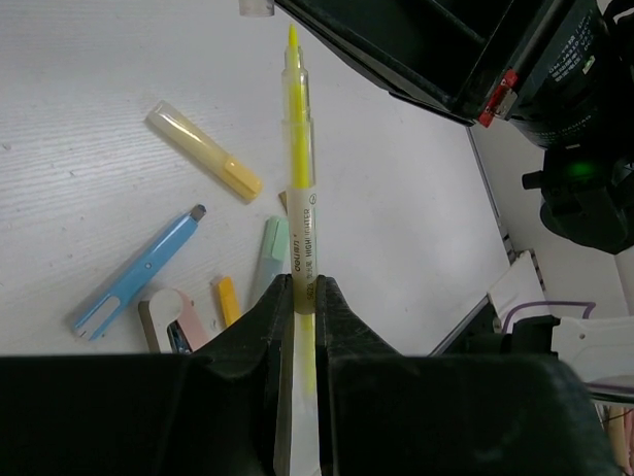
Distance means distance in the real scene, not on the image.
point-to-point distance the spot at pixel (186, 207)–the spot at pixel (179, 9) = 7.5 in
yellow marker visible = yes
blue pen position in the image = (141, 270)
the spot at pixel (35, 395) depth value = 1.3 in
